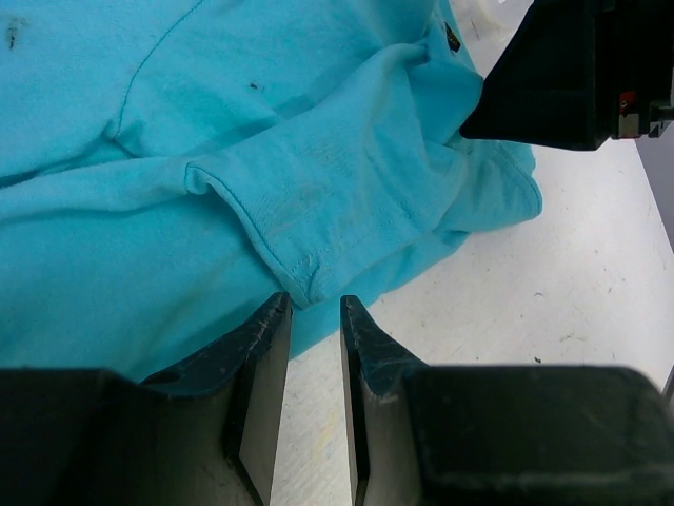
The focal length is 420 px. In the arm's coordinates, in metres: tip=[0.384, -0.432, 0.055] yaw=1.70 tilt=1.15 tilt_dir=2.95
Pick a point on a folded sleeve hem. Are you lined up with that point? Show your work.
Folded sleeve hem: pixel (300, 276)
Going straight down, the gripper lands at: (296, 305)
Gap right in the image ≈ 0.000 m
Gap up in the image ≈ 0.010 m
Image right, in the arm's axes = (cos(yaw), sin(yaw)) = (cos(1.70), sin(1.70)) = (-0.129, 0.992)
Image up, in the arm's axes = (-sin(yaw), cos(yaw)) = (-0.992, -0.129)
Move = gap right × image right + gap up × image up = 0.000 × (-0.129, 0.992) + 0.010 × (-0.992, -0.129) = (-0.010, -0.001) m
Goal = tip + move = (0.384, -0.432) + (-0.010, -0.001) = (0.374, -0.433) m
Length of the move = √((-0.010)² + (-0.001)²) = 0.010 m
Lined up (within 0.02 m)? 0.010 < 0.02, so yes
